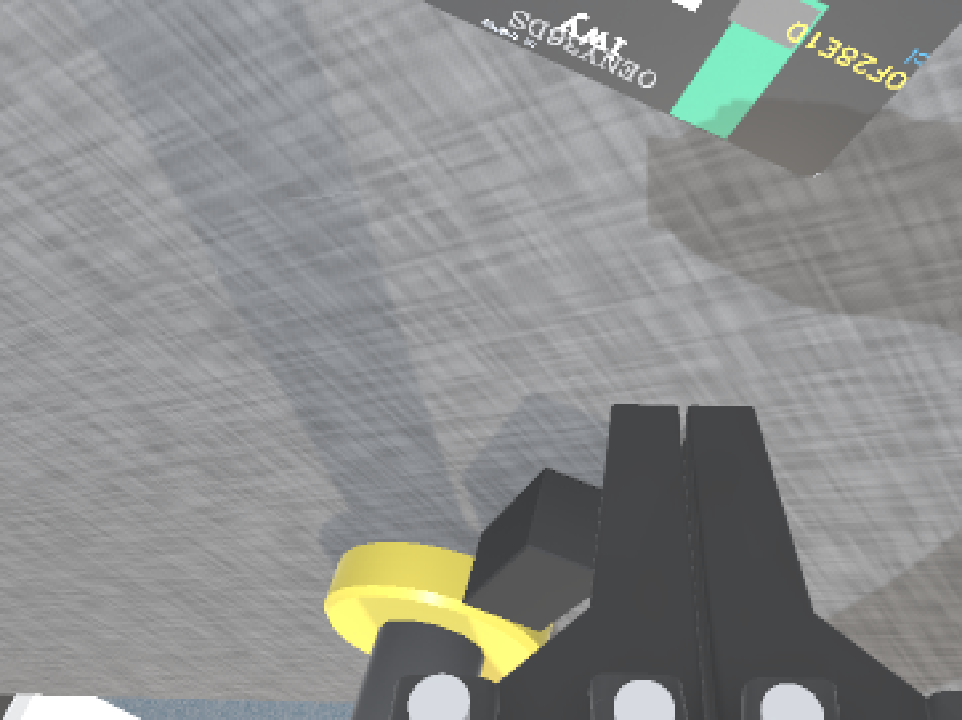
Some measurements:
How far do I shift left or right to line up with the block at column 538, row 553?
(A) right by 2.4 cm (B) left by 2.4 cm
B
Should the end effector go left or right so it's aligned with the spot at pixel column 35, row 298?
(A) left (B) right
A
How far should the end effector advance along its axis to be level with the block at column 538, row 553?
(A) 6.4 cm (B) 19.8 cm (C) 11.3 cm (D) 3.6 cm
C
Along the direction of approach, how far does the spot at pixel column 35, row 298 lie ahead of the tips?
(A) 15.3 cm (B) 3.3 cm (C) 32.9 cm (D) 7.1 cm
A
